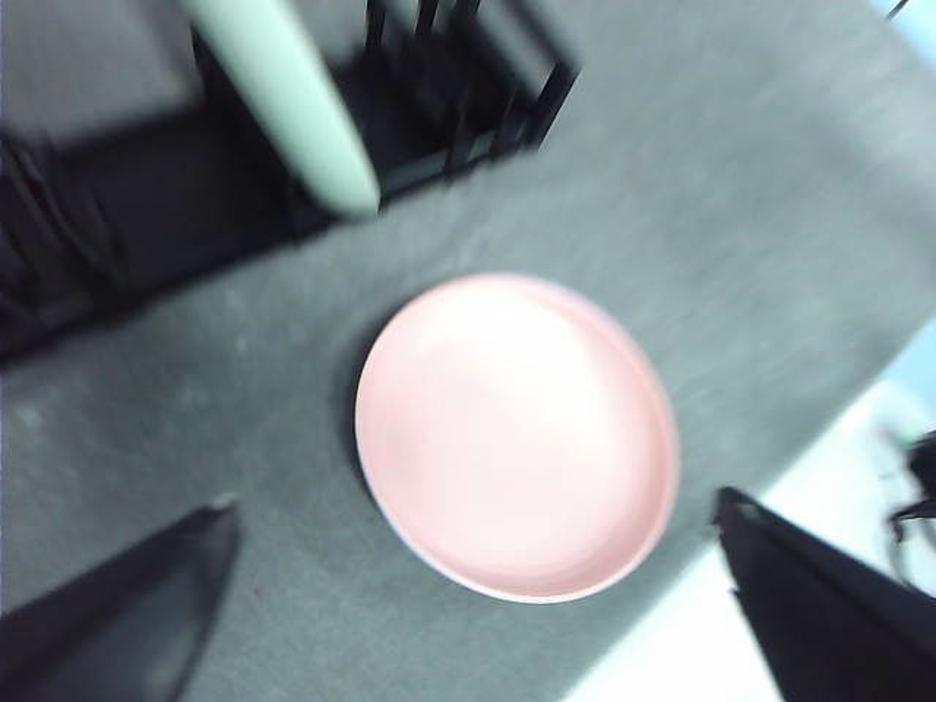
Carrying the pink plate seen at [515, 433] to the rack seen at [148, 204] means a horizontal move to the left in the frame.
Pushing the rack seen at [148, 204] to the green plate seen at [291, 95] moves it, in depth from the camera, closer
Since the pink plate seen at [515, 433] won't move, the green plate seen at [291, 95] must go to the right in the image to meet it.
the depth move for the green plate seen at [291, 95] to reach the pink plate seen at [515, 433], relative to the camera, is farther
